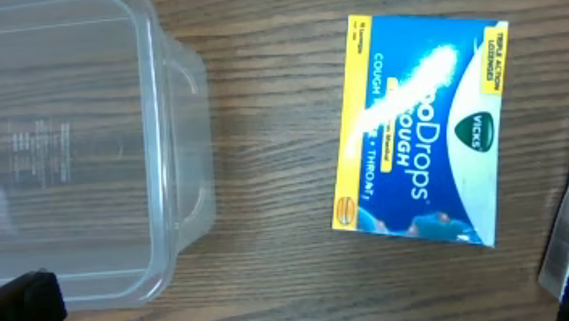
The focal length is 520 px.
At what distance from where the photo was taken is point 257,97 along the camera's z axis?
30.5 centimetres

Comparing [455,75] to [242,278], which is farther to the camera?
[242,278]

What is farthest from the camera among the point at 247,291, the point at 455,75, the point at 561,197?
the point at 247,291

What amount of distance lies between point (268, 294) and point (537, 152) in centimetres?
16.9

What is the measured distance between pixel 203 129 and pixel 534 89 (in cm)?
18.3

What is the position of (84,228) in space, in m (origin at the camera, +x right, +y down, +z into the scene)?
(-0.121, 0.040, 0.327)

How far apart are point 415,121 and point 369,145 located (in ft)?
0.084

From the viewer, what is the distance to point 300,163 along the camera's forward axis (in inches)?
11.86

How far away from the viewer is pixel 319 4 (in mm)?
296

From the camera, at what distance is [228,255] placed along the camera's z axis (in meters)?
0.311

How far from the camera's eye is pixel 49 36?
32.6cm

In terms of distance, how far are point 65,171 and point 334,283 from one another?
0.578 feet

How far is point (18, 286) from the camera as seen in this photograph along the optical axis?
0.088 meters

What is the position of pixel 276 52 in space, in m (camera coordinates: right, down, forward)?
(-0.005, -0.063, 0.302)

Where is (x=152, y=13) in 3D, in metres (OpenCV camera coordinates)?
(-0.054, -0.060, 0.210)

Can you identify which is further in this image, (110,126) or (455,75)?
(110,126)

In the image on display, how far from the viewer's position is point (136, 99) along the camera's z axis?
318mm

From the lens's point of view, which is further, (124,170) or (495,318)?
(124,170)

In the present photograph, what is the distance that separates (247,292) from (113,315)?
3.31 inches

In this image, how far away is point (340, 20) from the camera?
0.294 meters

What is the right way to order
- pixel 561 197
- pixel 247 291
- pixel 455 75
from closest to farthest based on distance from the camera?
pixel 455 75, pixel 561 197, pixel 247 291

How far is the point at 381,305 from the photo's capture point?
0.970 feet

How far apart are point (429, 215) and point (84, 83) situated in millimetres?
218
